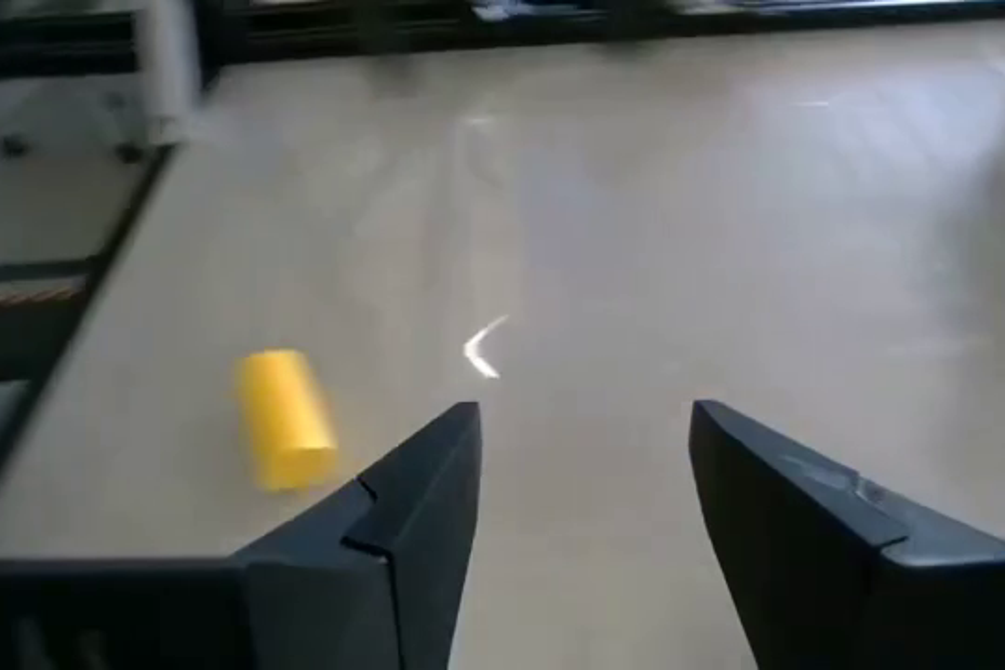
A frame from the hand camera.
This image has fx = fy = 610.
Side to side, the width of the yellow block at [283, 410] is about 3.6 centimetres.
